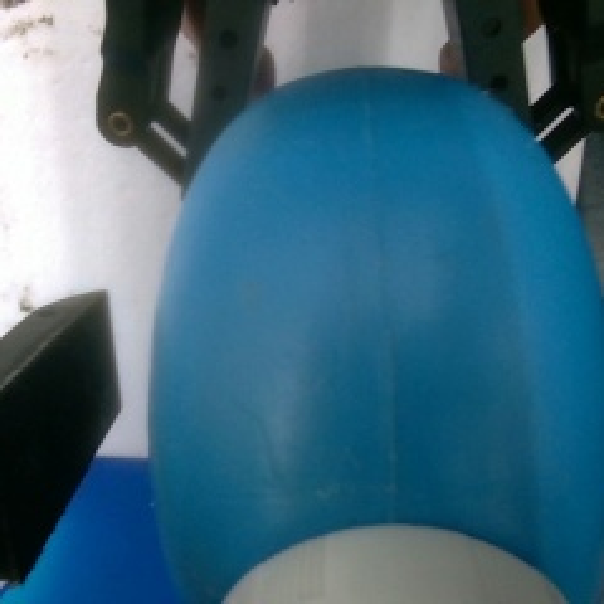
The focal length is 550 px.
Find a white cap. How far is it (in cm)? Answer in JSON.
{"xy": [383, 580], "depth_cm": 5.2}
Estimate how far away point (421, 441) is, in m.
0.060
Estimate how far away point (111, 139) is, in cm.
11.3
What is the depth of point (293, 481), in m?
0.060
